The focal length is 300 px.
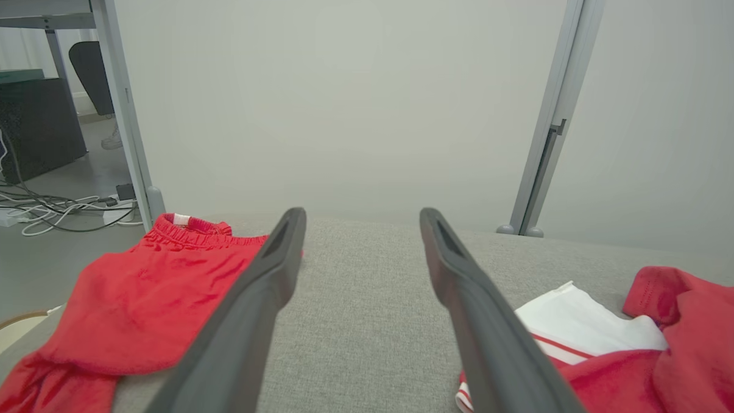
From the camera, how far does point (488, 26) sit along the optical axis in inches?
22.07

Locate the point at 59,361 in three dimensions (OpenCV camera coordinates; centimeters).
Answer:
(-20.4, 10.3, 19.1)

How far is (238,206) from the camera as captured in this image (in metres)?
0.823

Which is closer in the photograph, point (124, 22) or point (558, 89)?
point (558, 89)

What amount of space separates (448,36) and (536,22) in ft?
0.546

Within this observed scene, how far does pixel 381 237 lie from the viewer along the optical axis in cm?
41.9

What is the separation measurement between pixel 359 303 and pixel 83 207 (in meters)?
1.433

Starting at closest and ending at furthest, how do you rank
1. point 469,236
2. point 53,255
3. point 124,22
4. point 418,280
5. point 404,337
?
point 404,337 < point 418,280 < point 469,236 < point 124,22 < point 53,255

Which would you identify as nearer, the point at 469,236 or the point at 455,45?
the point at 469,236

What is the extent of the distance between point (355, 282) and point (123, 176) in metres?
1.625

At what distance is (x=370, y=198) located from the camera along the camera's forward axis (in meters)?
0.752

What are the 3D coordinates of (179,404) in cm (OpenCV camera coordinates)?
(-3.3, 3.5, 5.2)

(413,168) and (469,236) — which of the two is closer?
(469,236)

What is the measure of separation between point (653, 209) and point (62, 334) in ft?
3.244

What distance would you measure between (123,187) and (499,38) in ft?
4.674

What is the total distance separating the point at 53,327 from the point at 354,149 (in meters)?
0.568

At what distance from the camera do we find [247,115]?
0.711 m

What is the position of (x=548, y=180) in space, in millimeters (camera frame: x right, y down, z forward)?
(418, -59, 670)

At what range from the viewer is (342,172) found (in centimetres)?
73.6

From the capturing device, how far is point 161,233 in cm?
35.3

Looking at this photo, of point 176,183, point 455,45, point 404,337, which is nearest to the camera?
point 404,337

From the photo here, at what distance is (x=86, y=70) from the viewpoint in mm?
1418

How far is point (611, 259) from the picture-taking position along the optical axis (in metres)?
0.389
